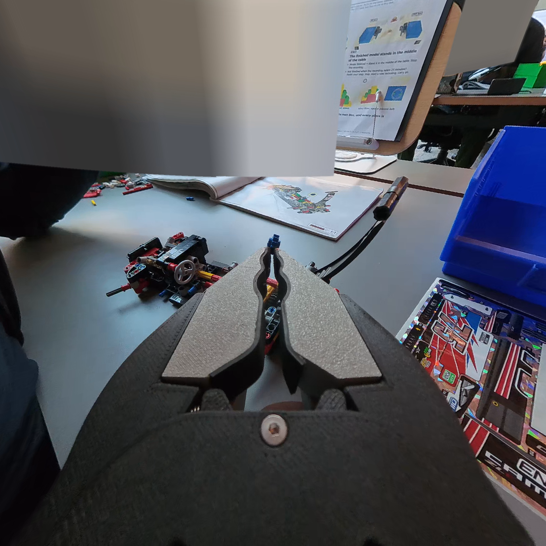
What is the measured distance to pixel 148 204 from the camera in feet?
1.482

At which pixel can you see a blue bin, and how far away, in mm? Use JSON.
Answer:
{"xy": [502, 206], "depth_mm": 344}

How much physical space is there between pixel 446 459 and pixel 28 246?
52.0cm

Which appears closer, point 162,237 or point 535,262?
point 535,262

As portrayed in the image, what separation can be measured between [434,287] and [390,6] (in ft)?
1.648

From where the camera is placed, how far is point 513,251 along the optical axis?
193mm

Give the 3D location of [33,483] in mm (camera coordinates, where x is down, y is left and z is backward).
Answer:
(136, 155, -148)

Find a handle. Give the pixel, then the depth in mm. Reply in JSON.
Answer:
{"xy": [390, 198], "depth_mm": 134}

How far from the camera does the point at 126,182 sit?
54.6 cm

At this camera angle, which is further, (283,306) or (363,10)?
(363,10)

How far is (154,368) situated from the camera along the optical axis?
0.217ft

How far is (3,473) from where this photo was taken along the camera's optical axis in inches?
5.47

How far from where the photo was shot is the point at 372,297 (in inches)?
9.14

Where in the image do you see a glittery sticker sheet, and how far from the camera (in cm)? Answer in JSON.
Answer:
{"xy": [488, 369], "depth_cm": 17.2}

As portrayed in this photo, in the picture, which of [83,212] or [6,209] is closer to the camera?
[6,209]

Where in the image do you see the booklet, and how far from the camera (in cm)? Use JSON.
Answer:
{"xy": [295, 200], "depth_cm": 41.7}

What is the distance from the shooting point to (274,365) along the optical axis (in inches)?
7.25

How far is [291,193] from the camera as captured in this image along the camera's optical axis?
17.33 inches

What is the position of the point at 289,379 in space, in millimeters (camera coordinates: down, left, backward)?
(36, -6, -78)

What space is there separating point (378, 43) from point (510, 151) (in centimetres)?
29.5

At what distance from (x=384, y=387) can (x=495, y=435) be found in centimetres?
15.1
